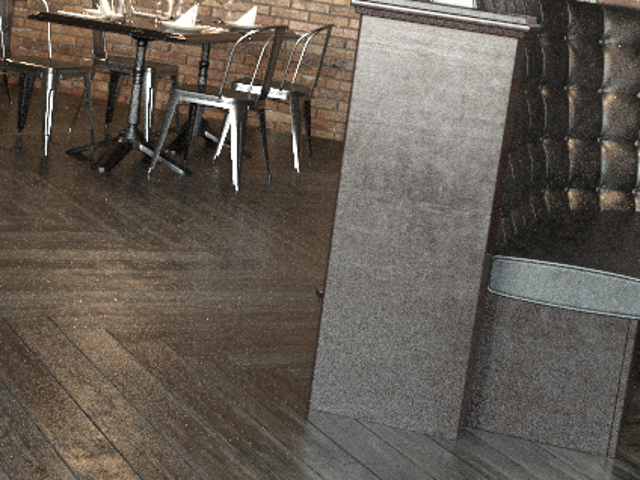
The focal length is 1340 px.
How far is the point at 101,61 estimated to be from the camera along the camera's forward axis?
312 inches

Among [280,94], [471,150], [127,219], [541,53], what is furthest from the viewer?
[280,94]

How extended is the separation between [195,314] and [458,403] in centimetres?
122

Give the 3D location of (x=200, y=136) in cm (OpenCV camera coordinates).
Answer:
(-76, -66, 857)

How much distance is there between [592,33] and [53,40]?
5.98 m

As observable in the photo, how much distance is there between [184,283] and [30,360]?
1116 mm

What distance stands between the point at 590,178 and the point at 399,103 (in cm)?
132

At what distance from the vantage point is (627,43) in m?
4.68

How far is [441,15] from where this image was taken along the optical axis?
3429 mm

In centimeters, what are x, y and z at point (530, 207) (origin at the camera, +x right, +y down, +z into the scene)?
(67, -10, 425)

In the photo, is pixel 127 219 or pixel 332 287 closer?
pixel 332 287

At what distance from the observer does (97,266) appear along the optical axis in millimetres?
5000

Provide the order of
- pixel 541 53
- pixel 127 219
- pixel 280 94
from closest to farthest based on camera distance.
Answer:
1. pixel 541 53
2. pixel 127 219
3. pixel 280 94

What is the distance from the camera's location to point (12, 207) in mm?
5804

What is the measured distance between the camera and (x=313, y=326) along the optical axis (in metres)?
4.56

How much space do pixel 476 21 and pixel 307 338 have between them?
1.41 metres

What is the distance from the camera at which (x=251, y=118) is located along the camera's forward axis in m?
9.43

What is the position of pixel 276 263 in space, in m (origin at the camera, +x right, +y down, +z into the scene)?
(-0.17, 0.09, 5.41)

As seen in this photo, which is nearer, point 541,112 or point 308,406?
point 308,406

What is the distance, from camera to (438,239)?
356 cm

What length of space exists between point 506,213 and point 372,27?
72 cm

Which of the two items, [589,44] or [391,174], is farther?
[589,44]

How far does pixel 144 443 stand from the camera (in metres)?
3.36
